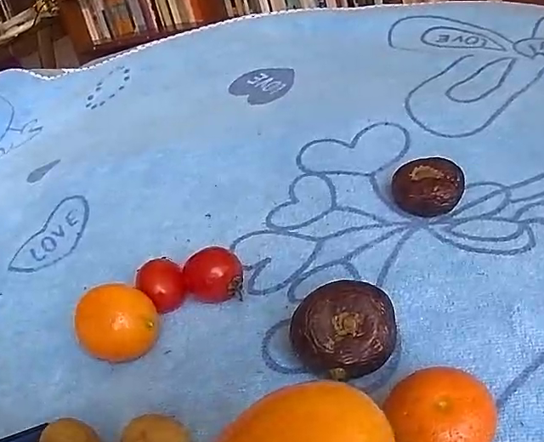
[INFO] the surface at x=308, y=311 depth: 8.1 inches
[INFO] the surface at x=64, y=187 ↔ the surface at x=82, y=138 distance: 4.0 inches
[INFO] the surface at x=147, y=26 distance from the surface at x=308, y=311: 75.9 inches
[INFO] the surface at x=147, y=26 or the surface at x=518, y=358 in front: The surface at x=518, y=358
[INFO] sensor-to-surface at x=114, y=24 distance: 77.8 inches
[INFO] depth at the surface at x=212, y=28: 23.4 inches
